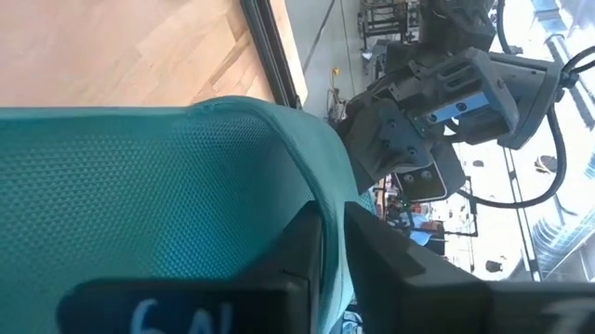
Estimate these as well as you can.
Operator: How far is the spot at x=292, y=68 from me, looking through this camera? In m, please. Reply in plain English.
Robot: The distance between the lens and the spot at x=292, y=68 is 0.687m.
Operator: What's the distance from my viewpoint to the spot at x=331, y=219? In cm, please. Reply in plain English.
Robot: The distance from the camera to the spot at x=331, y=219 is 9.9cm.
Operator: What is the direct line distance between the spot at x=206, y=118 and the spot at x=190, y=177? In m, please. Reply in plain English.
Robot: The 3D distance between the spot at x=206, y=118 and the spot at x=190, y=177 comes to 0.023m.
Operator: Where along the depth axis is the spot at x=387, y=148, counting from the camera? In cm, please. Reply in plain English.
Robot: From the lens, the spot at x=387, y=148 is about 22.6cm away.
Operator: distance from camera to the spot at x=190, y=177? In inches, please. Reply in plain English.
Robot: The spot at x=190, y=177 is at a depth of 4.4in.
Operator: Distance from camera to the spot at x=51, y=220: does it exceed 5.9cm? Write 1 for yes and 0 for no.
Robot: 1
